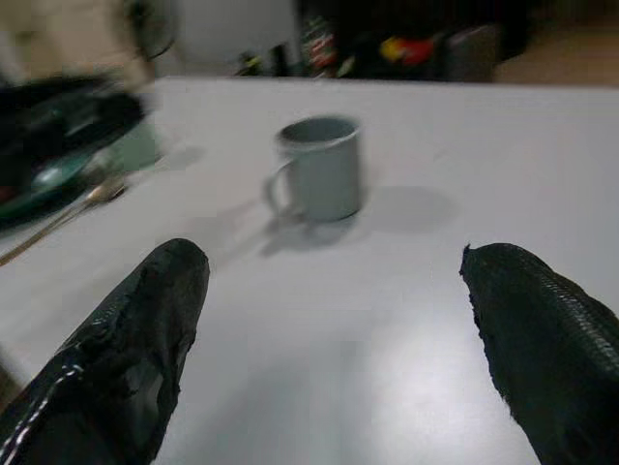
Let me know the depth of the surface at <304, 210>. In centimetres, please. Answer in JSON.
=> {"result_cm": 36.6}
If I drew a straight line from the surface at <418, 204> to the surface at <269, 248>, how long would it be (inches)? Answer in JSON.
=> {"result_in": 5.5}
